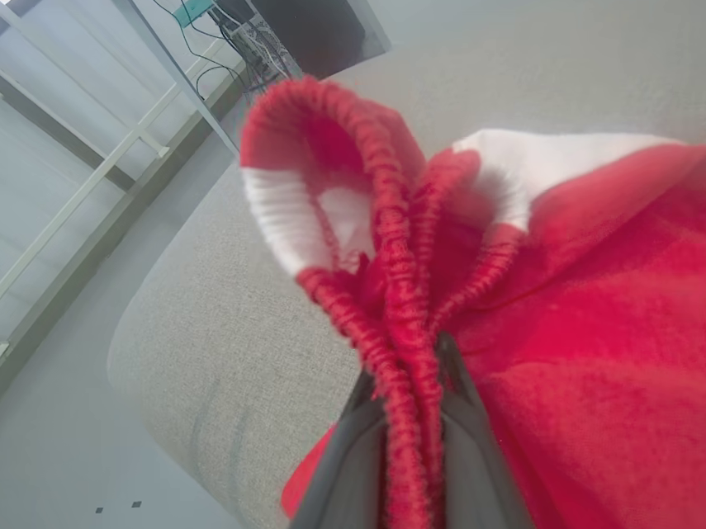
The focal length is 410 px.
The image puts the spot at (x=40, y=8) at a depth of 1873 millimetres.
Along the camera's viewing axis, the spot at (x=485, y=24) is 378 millimetres out.
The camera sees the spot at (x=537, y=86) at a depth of 262 millimetres.
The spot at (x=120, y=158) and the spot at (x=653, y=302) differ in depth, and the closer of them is the spot at (x=653, y=302).
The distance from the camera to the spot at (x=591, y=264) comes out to 131 millimetres.
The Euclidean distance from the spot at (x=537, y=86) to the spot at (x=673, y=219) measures 169 millimetres.
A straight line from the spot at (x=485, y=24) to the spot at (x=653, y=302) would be 347 millimetres long.
